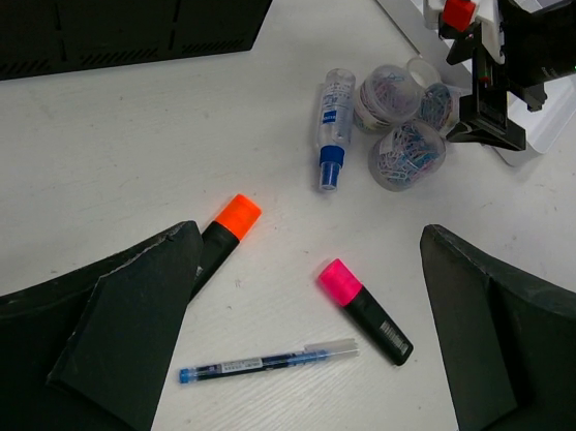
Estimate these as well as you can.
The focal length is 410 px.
The lateral offset of the pink highlighter located at (338, 281) from the gripper fingertips is 2 centimeters right.
Projected onto the approach axis, the distance from the fingertips to the pink highlighter located at (338, 281) comes to 7 centimeters.
The blue pen located at (334, 350) is positioned to the gripper's right.
The left/right displacement of the orange highlighter located at (221, 237) relative to the tool tip is 7 centimeters left.
Distance from the fingertips to the blue-capped bottle located at (334, 135): 24 centimeters.
The depth at the orange highlighter located at (221, 237) is 31 centimeters.
